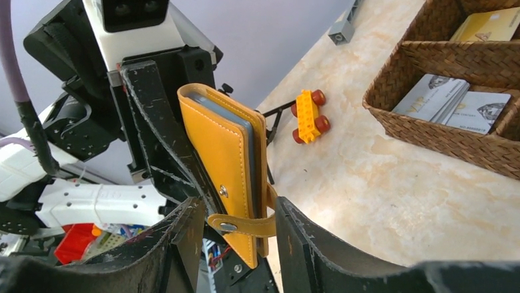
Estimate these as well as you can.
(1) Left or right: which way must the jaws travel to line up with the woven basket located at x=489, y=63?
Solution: right
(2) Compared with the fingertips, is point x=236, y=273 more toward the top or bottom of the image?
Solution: bottom
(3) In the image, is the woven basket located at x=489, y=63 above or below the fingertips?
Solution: above
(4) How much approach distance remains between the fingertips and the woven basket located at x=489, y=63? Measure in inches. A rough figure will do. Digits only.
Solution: 7
